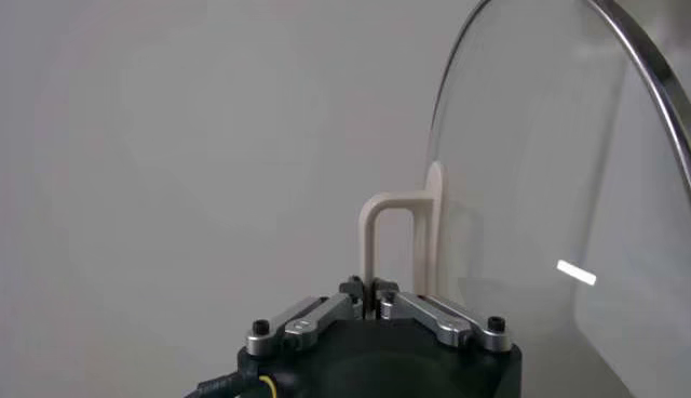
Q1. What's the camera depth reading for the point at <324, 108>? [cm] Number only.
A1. 56.2

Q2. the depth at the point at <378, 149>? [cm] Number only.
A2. 57.0

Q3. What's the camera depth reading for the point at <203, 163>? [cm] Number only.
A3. 60.7

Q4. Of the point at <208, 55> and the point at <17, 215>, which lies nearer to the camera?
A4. point at <208, 55>

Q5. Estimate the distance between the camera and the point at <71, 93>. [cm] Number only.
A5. 59.0

